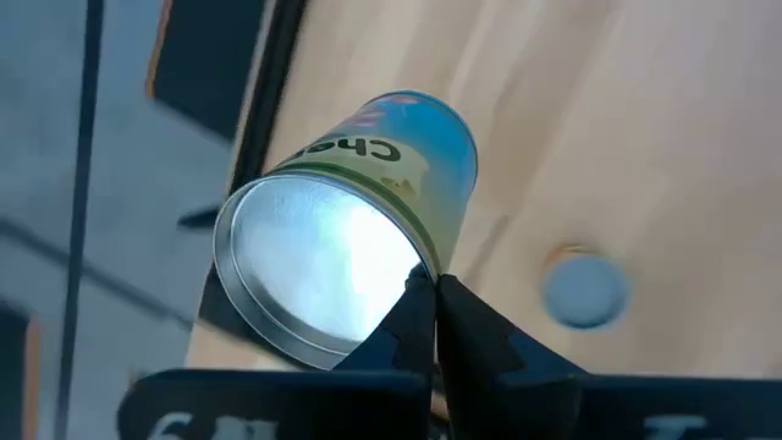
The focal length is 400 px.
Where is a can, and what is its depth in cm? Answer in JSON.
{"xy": [348, 215], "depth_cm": 11.5}
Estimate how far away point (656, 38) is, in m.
0.286
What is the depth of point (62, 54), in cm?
148.5
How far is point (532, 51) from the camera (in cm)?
30.9
